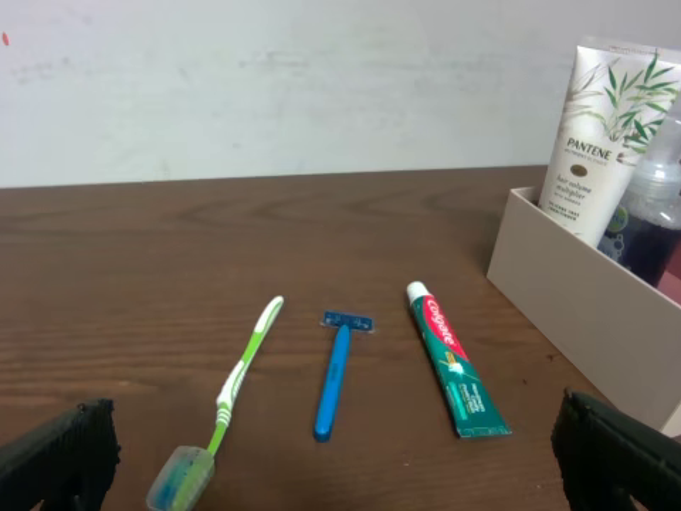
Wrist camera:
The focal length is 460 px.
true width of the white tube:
6.1cm
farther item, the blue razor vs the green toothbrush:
The blue razor
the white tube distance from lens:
29.3cm
